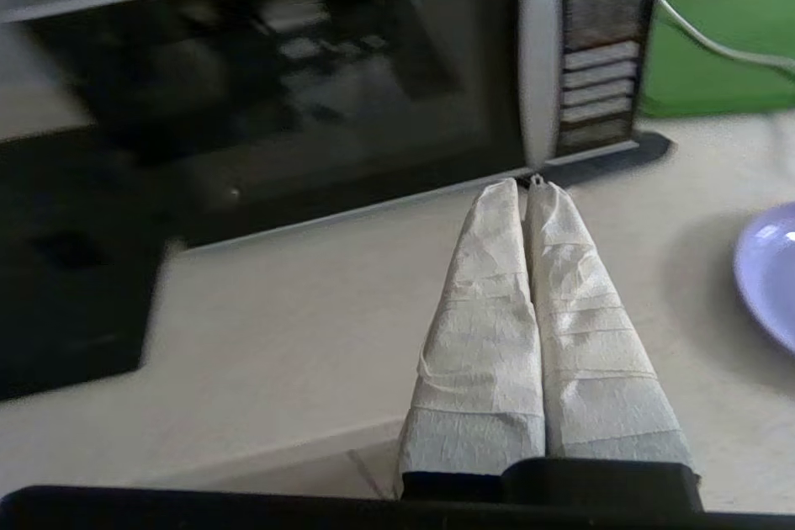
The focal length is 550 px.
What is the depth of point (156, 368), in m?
0.497
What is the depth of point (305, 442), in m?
0.434
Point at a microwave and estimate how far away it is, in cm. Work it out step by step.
Location: (320, 70)
Edge pixels: (64, 84), (640, 84)
Apparent size = 640 - 64 = 576 px
Real size ≈ 48.4 cm
Distance from the camera = focal length * real size / apparent size = 550 * 48.4 / 576 = 46.2 cm
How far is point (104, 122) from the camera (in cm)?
42.9
